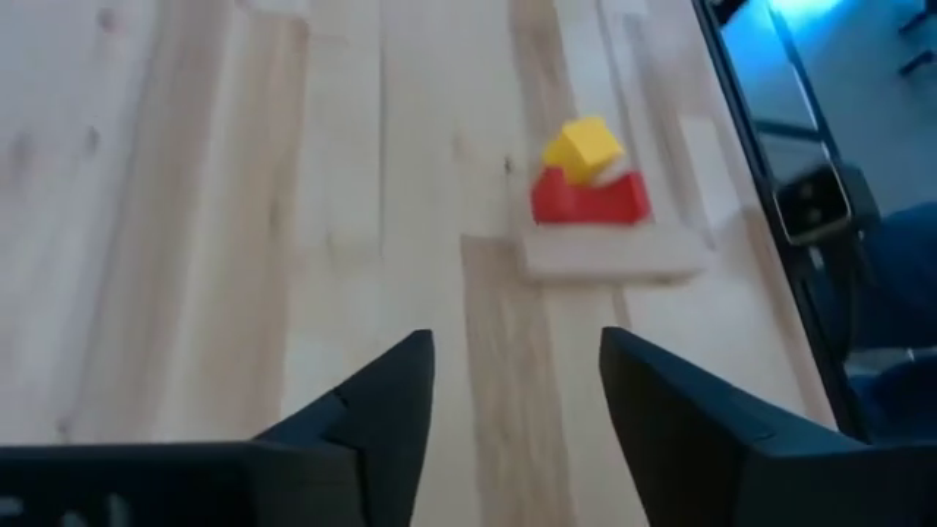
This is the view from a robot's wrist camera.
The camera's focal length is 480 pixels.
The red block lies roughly 16.7 cm from the fingertips.
